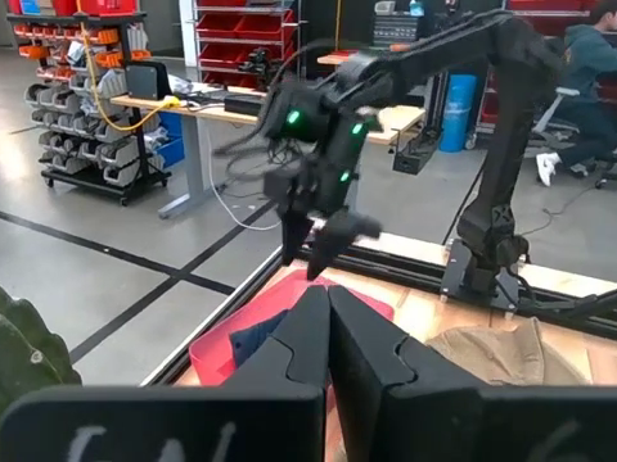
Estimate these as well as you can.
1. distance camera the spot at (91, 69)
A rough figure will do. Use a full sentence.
Measured from the camera, the spot at (91, 69) is 2.6 meters away.
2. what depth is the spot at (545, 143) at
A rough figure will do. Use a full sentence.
From the viewpoint of this photo, the spot at (545, 143) is 4.0 meters away.
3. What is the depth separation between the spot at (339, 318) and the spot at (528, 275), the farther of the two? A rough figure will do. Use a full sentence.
From the viewpoint, the spot at (528, 275) is farther than the spot at (339, 318) by approximately 0.7 meters.
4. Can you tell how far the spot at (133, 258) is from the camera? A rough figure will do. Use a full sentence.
The camera's distance to the spot at (133, 258) comes out to 2.5 meters.
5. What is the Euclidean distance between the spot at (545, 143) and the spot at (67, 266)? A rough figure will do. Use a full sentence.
In the real scene, the spot at (545, 143) and the spot at (67, 266) are separated by 4.2 meters, point to point.
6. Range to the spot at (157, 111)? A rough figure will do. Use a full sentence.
The estimated depth of the spot at (157, 111) from the camera is 2.6 meters.
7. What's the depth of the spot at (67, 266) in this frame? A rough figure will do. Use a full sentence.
The camera depth at the spot at (67, 266) is 2.4 meters.
